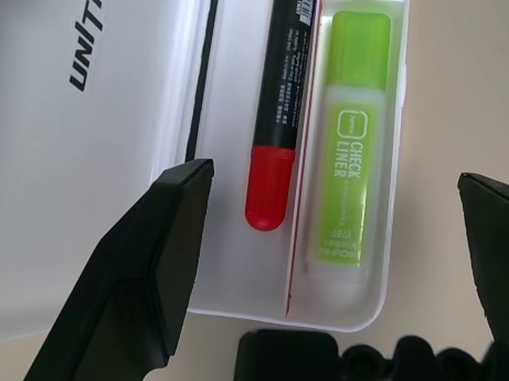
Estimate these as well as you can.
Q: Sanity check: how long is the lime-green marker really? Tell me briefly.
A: The true length of the lime-green marker, not its pixel size, is 4.1 in.
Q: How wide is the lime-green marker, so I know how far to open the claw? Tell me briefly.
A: The physical width of the lime-green marker comes out to 1.0 in.
